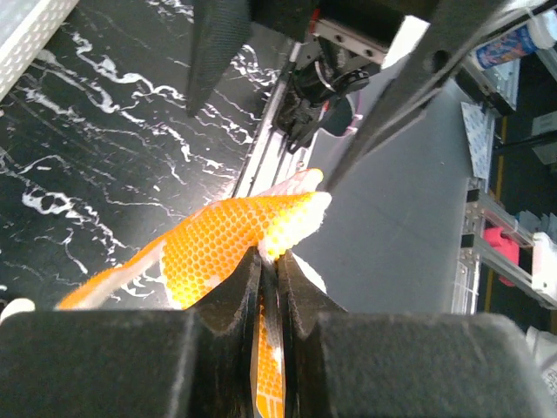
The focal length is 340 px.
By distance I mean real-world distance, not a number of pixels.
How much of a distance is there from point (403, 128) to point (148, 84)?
1.106 feet

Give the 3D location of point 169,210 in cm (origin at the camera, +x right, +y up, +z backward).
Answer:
(-12.3, 0.2, -40.9)

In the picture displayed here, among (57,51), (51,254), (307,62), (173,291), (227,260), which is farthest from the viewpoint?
(307,62)

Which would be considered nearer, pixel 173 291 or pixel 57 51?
pixel 173 291

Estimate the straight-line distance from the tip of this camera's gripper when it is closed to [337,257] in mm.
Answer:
401

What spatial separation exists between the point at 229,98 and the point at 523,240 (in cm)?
81.1

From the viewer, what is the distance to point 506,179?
2.611m

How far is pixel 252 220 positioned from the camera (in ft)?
0.454

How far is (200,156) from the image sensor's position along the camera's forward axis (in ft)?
1.444

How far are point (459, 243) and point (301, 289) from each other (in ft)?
2.418

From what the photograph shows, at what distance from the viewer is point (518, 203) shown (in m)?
2.660

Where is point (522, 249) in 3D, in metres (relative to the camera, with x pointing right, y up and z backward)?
(0.639, -0.095, -0.859)

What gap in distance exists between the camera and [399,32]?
0.183 metres

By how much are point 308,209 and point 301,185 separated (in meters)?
0.013

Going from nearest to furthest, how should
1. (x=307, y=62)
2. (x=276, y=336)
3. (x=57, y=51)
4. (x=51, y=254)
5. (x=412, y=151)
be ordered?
(x=276, y=336)
(x=51, y=254)
(x=57, y=51)
(x=307, y=62)
(x=412, y=151)

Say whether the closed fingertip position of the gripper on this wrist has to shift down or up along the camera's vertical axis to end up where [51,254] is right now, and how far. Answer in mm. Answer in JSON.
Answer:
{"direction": "down", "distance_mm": 24}

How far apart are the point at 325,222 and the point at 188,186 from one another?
21.9cm

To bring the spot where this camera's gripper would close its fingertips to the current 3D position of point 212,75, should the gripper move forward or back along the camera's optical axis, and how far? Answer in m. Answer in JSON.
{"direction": "forward", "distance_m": 0.042}

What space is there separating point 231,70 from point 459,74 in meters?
0.621

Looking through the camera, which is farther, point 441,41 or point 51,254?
point 51,254

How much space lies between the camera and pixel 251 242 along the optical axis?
0.455 ft

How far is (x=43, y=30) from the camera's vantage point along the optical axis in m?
0.331

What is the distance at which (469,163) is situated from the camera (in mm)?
785

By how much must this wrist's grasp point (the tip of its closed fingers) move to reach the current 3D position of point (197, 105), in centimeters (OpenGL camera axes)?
(-4.2, 8.0, -4.6)

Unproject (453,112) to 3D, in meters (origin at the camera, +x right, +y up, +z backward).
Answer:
(0.420, 0.229, -0.780)

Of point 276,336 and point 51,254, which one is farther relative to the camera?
point 51,254

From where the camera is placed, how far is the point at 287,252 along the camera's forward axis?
137mm
